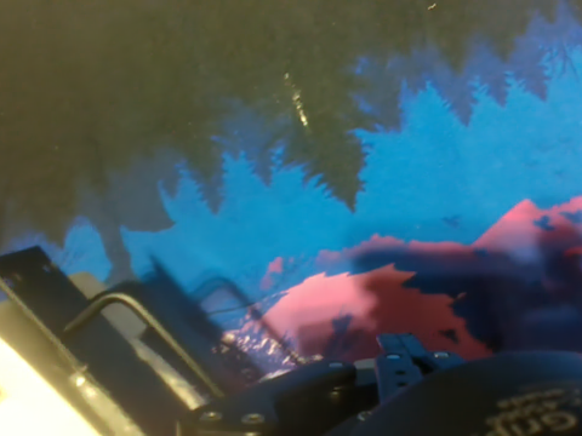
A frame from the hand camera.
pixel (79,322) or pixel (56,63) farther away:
pixel (56,63)
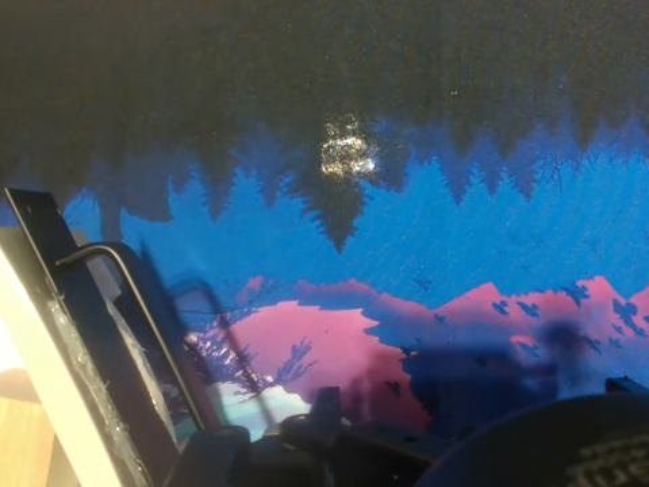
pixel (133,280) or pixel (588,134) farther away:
pixel (588,134)
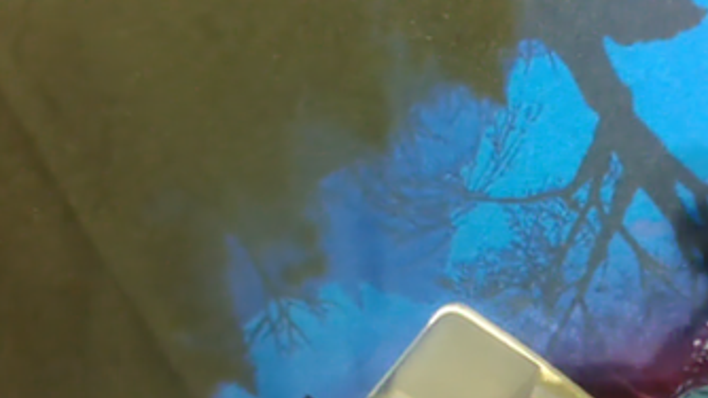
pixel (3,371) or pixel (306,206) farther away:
pixel (3,371)
